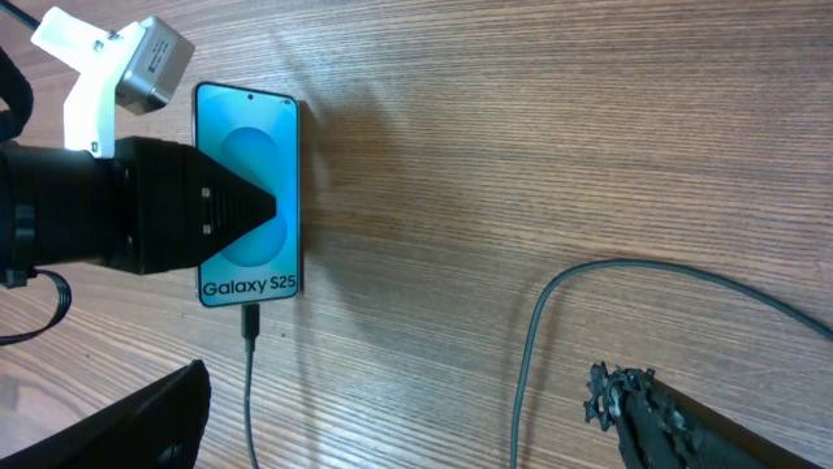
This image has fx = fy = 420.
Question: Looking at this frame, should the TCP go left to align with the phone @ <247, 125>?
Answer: Yes.

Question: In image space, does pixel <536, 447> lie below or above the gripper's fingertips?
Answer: Below.

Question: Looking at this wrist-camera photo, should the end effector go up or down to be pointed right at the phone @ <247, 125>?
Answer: Up.

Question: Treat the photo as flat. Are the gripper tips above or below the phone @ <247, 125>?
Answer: Below.

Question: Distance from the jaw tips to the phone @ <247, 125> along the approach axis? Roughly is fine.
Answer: 200 millimetres.

